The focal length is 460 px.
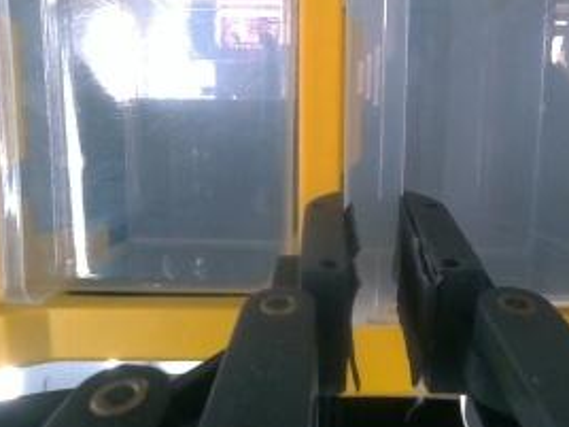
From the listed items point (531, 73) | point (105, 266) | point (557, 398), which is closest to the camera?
point (557, 398)

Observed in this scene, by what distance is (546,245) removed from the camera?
0.113 metres

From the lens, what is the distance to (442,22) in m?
0.104

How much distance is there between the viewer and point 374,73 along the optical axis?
0.095 m

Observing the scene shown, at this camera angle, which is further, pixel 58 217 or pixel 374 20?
pixel 58 217

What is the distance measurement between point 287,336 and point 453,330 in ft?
0.101

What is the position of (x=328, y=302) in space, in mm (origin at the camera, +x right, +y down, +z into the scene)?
(7, 15, 76)

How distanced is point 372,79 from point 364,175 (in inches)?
0.80

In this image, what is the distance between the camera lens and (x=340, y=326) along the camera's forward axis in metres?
0.076

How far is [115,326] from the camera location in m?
0.115

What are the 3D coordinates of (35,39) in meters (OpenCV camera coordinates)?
(-0.058, -0.040, 0.111)

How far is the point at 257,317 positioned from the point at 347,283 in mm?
17

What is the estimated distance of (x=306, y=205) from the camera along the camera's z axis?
10.5 cm

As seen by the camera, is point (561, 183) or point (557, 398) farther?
point (561, 183)

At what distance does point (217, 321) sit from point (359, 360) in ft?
0.115

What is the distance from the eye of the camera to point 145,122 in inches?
4.90

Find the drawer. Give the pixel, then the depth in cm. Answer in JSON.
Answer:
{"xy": [504, 130], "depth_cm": 11.1}

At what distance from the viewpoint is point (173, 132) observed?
12.5 cm
